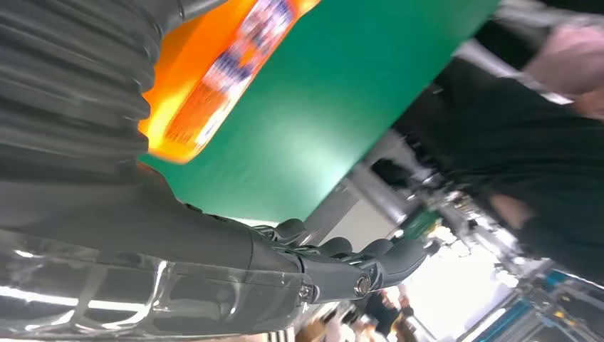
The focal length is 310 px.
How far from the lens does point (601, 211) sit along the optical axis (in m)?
0.519

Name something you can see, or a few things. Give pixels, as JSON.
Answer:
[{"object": "bottle", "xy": [207, 79]}]
